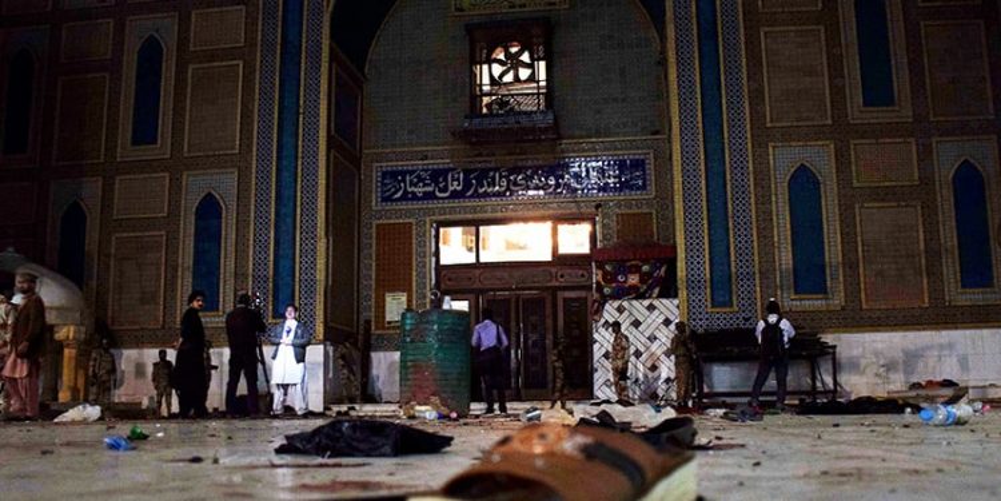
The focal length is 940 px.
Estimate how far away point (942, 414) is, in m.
6.230
